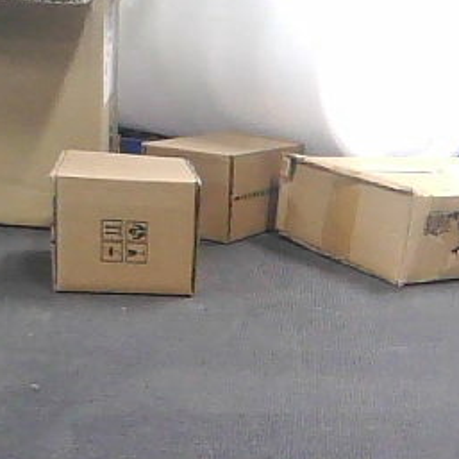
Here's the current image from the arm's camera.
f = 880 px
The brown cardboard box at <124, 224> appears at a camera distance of 719 millimeters.
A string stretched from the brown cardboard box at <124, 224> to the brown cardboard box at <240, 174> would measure 244 millimeters.
